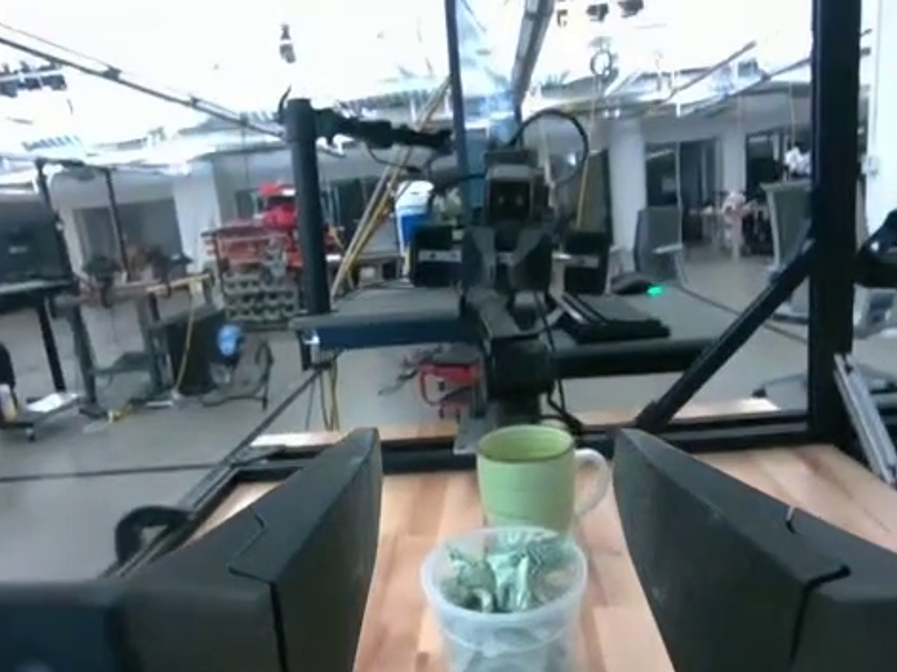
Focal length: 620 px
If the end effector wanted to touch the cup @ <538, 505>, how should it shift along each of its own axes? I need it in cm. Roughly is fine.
right by 6 centimeters, down by 20 centimeters and forward by 29 centimeters

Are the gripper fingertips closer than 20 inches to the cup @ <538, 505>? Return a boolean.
true

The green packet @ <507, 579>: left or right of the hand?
right

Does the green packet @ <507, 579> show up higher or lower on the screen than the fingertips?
lower

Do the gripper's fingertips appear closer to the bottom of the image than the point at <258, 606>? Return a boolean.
false

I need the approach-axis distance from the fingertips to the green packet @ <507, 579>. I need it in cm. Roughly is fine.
around 20 centimeters

